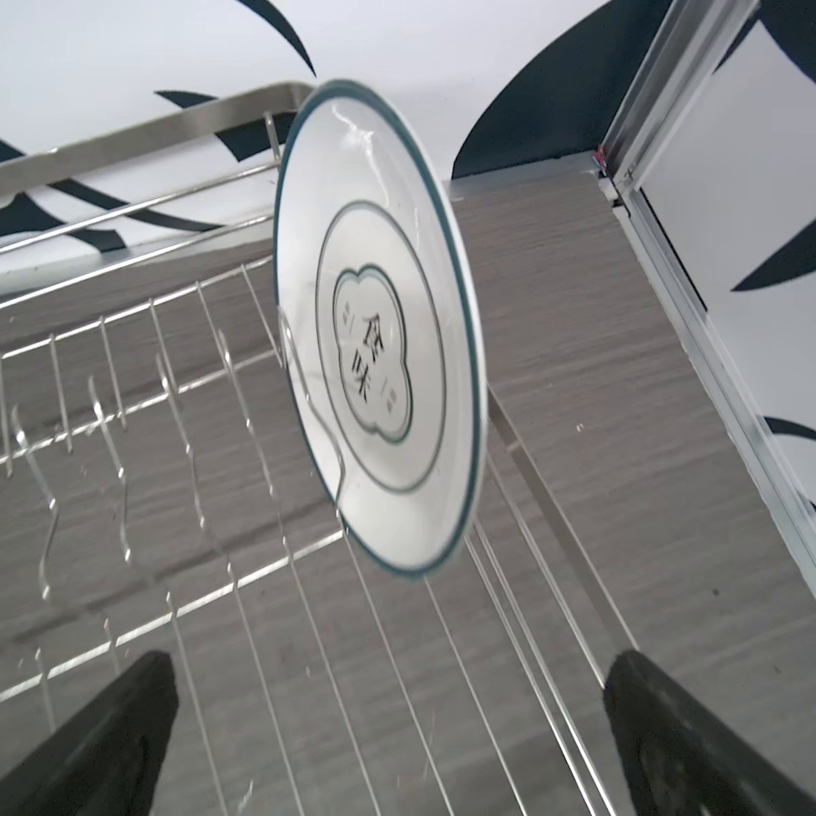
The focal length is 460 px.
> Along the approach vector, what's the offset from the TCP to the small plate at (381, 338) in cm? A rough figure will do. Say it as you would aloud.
Twelve centimetres.
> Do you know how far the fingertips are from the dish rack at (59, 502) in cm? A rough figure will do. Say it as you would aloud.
Twenty-six centimetres.
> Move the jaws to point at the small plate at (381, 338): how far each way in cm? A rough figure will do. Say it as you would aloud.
Zero centimetres left and three centimetres up.
